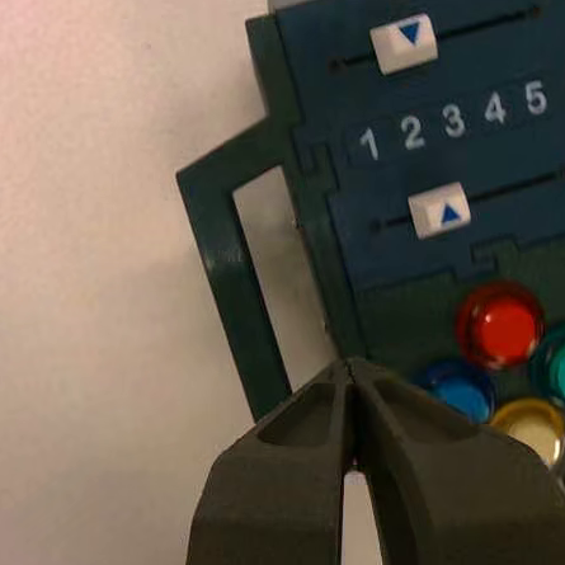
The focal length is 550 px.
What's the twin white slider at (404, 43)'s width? about 19 millimetres
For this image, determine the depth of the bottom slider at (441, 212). about 178 millimetres
